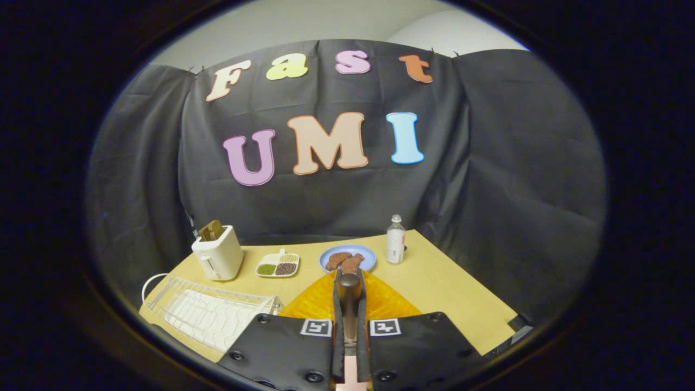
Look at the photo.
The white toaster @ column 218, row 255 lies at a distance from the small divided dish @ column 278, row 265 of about 23.0 centimetres.
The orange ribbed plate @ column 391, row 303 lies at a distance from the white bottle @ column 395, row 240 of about 48.5 centimetres.
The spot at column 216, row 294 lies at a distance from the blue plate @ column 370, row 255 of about 60.4 centimetres.
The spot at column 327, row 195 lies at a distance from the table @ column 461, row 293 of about 71.8 centimetres.
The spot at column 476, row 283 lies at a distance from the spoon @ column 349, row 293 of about 53.7 centimetres.
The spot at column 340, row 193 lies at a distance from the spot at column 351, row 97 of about 55.5 centimetres.
